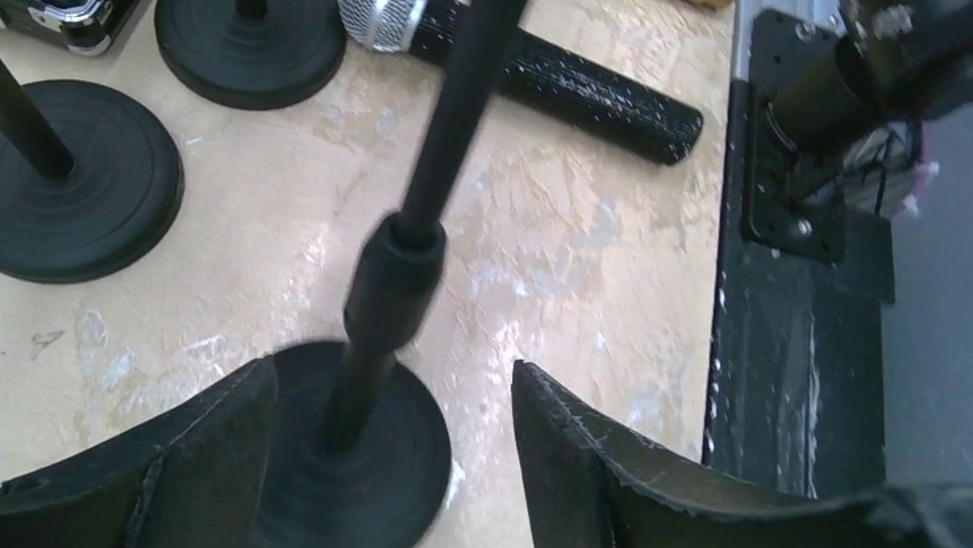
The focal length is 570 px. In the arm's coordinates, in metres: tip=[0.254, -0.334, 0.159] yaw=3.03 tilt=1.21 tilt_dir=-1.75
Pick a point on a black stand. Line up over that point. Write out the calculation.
Black stand: pixel (249, 34)
Going straight down, the gripper lands at: (370, 407)
Offset right in the picture ~ -0.071 m
Offset up in the picture ~ 0.214 m
Picture right, in the arm's axes = (cos(yaw), sin(yaw)) = (cos(3.03), sin(3.03)) = (-0.994, 0.111)
Picture up, in the arm's axes = (-sin(yaw), cos(yaw)) = (-0.111, -0.994)
Move = offset right * picture right + offset up * picture up = -0.071 * (-0.994, 0.111) + 0.214 * (-0.111, -0.994) = (0.047, -0.221) m
Goal = tip + move = (0.254, -0.334) + (0.047, -0.221) = (0.301, -0.555) m
Length of the move = sqrt(0.047**2 + (-0.221)**2) = 0.226 m
Lined up already (within 0.02 m)? 0.226 >= 0.02, so no
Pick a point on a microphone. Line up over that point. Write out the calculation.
Microphone: pixel (400, 17)
Going straight down, the gripper lands at: (370, 407)
Offset right in the picture ~ 0.013 m
Offset up in the picture ~ 0.222 m
Picture right, in the arm's axes = (cos(yaw), sin(yaw)) = (cos(3.03), sin(3.03)) = (-0.994, 0.111)
Picture up, in the arm's axes = (-sin(yaw), cos(yaw)) = (-0.111, -0.994)
Move = offset right * picture right + offset up * picture up = 0.013 * (-0.994, 0.111) + 0.222 * (-0.111, -0.994) = (-0.038, -0.219) m
Goal = tip + move = (0.254, -0.334) + (-0.038, -0.219) = (0.216, -0.553) m
Length of the move = sqrt((-0.038)**2 + (-0.219)**2) = 0.222 m
Lined up already (within 0.02 m)? 0.222 >= 0.02, so no
